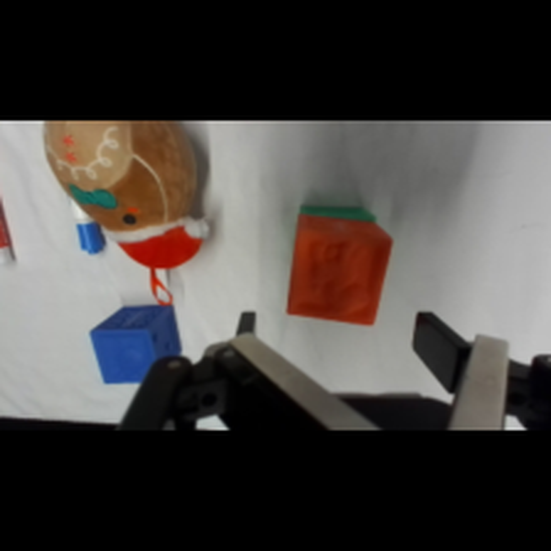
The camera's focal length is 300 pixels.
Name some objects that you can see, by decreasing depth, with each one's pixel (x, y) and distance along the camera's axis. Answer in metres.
- red marker: [6, 249], 0.285 m
- blue marker: [92, 242], 0.270 m
- blue cube: [131, 340], 0.259 m
- green block: [333, 212], 0.226 m
- brown plush toy: [136, 180], 0.190 m
- red block: [340, 266], 0.171 m

